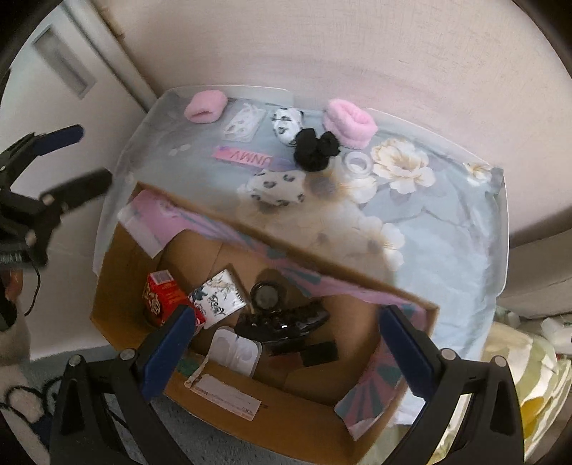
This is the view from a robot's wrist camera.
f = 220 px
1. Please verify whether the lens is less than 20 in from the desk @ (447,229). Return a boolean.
true
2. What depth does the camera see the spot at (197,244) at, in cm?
Its depth is about 26.4 cm.
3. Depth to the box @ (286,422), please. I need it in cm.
Approximately 15.2 cm.
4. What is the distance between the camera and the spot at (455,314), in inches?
Looks like 8.2 in.
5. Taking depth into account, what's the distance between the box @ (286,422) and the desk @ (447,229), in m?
Straight line: 0.294 m.
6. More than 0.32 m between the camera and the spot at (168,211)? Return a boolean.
false
